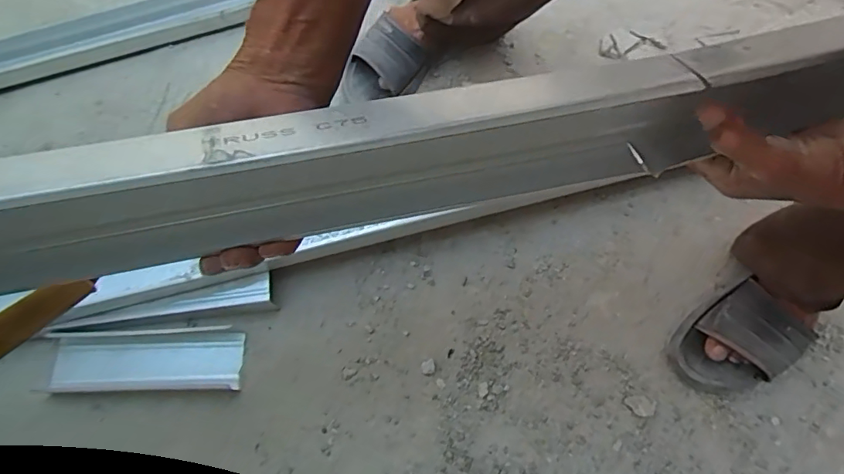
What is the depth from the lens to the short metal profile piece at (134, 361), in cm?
66.7
